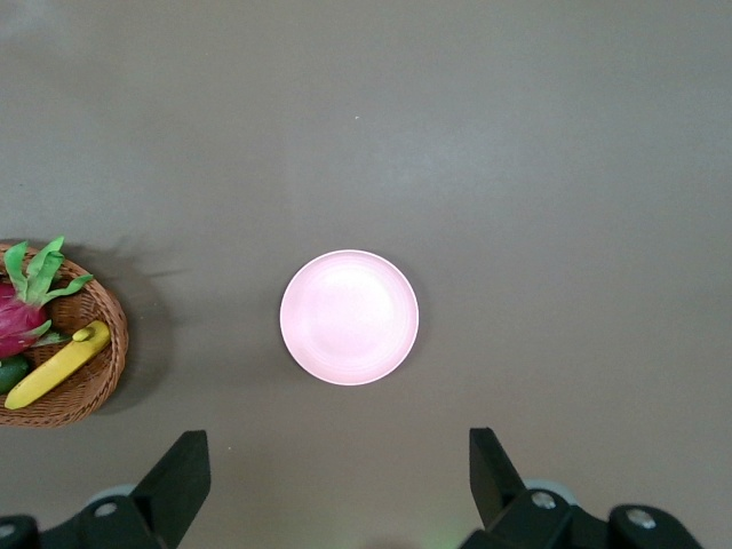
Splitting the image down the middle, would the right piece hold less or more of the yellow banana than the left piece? less
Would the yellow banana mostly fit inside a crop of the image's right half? no
